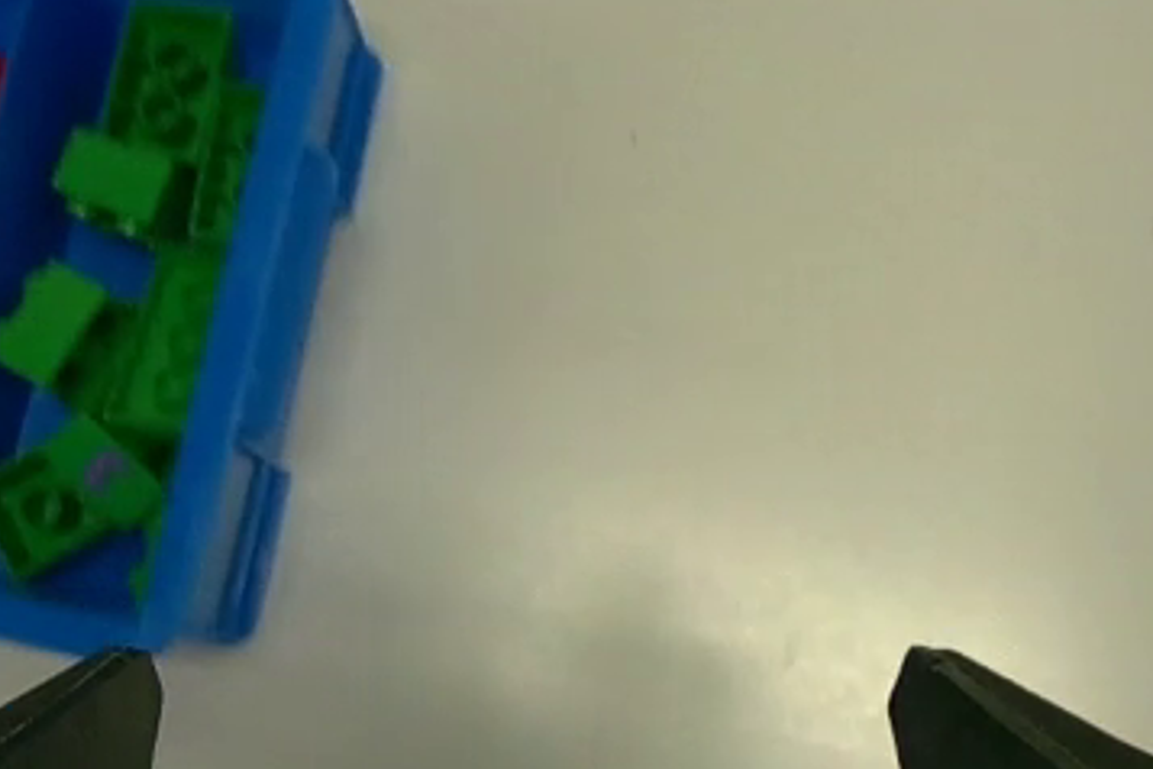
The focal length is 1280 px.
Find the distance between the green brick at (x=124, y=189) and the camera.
Somewhere near 36.0 centimetres.
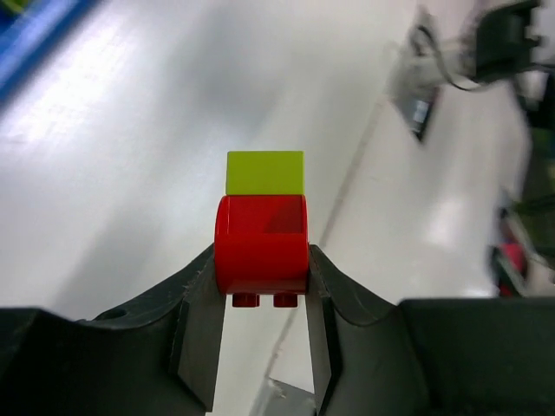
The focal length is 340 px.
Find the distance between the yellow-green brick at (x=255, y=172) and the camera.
Somewhere near 13.8 centimetres.
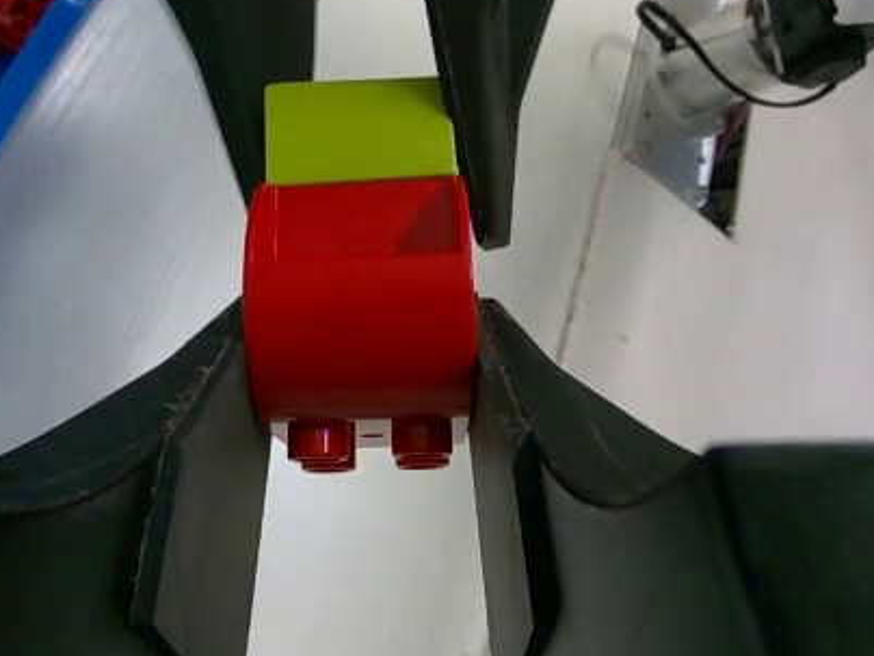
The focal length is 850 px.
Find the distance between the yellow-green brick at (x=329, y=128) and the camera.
Somewhere near 14.1 centimetres.
